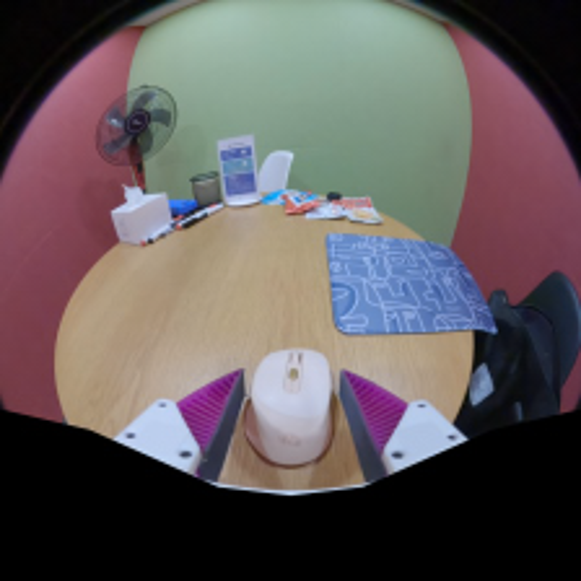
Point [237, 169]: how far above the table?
11.0 cm
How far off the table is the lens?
20.2 cm
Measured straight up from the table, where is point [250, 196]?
2.8 cm
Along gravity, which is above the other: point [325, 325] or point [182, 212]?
Point [182, 212]
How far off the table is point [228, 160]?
13.9 cm
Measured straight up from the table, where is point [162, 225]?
1.7 cm
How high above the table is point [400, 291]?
0.0 cm
